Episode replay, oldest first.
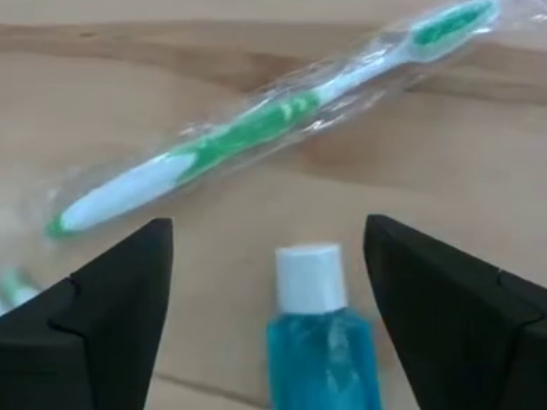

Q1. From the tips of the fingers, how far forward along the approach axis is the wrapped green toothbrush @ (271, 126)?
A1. About 2.6 inches.

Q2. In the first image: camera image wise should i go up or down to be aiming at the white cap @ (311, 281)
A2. Down.

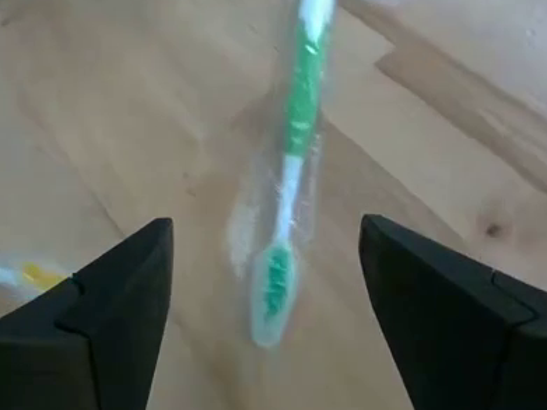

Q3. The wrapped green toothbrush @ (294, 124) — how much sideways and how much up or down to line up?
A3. 0.5 inches right; 0.3 inches up.

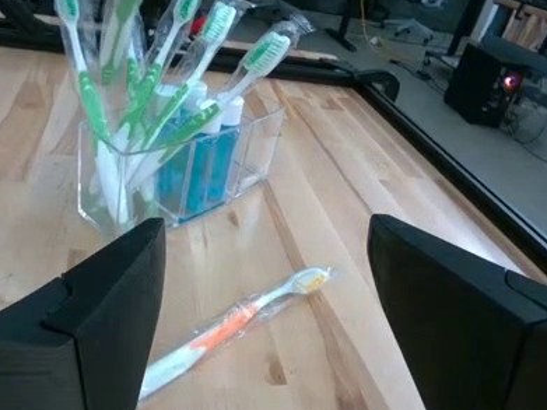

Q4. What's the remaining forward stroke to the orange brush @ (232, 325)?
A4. About 5.3 inches.

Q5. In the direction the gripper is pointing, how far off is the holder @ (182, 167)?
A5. About 8.4 inches.

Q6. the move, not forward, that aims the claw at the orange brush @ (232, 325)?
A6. 0.4 inches left; 5.4 inches down.

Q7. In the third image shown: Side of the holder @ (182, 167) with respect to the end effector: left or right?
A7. Left.

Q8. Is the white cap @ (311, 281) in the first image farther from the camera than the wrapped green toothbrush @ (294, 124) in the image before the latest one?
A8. No.

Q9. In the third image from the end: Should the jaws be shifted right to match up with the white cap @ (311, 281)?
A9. Yes.

